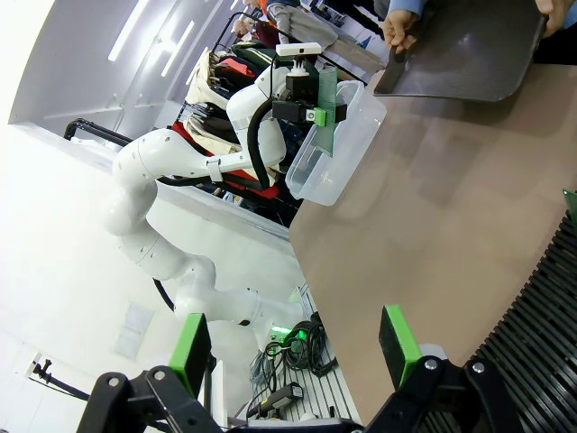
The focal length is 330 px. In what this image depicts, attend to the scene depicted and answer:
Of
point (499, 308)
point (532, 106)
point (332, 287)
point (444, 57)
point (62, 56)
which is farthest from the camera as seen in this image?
point (62, 56)

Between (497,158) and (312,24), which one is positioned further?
(312,24)

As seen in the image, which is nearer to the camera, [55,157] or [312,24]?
[55,157]

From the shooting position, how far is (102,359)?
217.5 centimetres

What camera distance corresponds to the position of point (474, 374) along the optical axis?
85 millimetres

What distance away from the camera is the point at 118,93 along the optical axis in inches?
132.84

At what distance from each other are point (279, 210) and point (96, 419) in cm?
243.1

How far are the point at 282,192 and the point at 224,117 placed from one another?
67.6 centimetres

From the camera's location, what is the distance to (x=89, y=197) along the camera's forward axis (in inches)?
68.97

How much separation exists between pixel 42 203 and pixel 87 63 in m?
1.391

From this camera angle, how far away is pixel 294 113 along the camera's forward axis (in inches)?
20.88

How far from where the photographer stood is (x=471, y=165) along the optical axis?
43.0cm

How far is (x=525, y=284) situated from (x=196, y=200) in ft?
6.848

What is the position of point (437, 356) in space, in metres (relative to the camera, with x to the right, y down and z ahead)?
(0.053, 0.047, 0.100)

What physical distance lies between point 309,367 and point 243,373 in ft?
2.436

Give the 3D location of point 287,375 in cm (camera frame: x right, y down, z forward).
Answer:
(-0.6, 45.1, 89.8)

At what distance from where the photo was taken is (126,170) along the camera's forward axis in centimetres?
66.1

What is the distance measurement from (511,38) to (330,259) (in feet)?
1.887

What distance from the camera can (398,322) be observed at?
11.9cm

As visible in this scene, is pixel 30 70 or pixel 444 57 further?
pixel 30 70

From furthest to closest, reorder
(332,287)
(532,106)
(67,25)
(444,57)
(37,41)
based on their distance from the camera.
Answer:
(67,25)
(37,41)
(332,287)
(444,57)
(532,106)

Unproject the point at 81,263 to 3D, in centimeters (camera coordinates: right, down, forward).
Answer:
(-139.8, 26.9, 187.3)

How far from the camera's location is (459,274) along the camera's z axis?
37.9 cm
